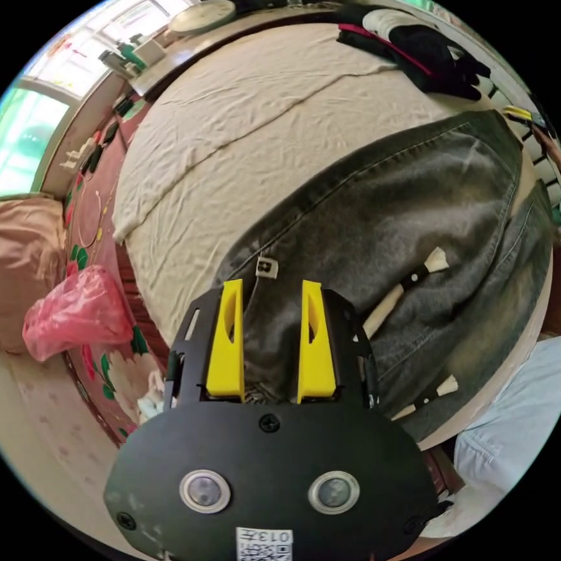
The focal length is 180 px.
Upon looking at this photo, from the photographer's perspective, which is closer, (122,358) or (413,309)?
(413,309)

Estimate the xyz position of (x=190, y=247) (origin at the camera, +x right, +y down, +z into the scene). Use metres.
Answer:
(-0.163, -0.060, 0.298)

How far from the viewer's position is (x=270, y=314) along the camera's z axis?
228 millimetres

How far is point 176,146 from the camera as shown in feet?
1.007

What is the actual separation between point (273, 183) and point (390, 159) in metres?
0.189

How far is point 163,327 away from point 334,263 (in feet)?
1.128

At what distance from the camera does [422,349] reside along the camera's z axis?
19.9 centimetres

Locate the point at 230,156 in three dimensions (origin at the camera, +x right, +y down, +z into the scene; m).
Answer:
(-0.090, -0.230, 0.281)

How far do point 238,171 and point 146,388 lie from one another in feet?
2.533

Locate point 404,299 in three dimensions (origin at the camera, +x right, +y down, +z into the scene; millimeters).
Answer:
(169, 24, 212)

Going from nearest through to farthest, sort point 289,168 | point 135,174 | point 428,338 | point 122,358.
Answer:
point 428,338 → point 289,168 → point 135,174 → point 122,358

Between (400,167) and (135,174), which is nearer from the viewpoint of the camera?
(400,167)

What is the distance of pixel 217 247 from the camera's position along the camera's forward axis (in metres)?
0.287

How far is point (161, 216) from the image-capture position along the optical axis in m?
0.313

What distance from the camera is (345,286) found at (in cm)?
21.4

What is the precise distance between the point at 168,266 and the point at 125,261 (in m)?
0.163

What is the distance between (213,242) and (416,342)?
34.5cm

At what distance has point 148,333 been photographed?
329mm

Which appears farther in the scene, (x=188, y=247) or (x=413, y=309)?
(x=188, y=247)

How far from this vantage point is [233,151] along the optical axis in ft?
0.919

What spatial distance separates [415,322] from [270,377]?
212mm

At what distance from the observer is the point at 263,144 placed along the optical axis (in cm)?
26.8

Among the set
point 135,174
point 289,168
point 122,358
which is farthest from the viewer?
point 122,358
